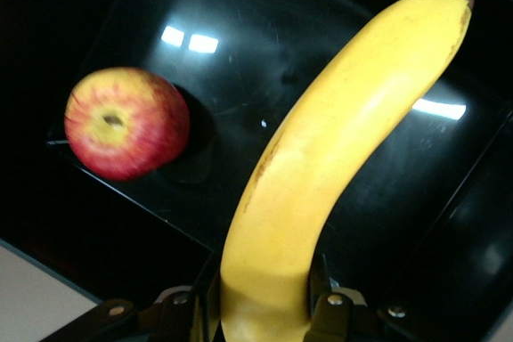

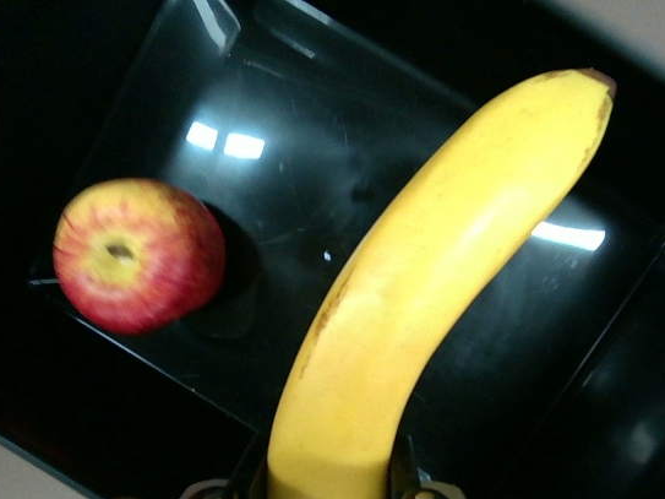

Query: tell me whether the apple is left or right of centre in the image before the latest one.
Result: Left.
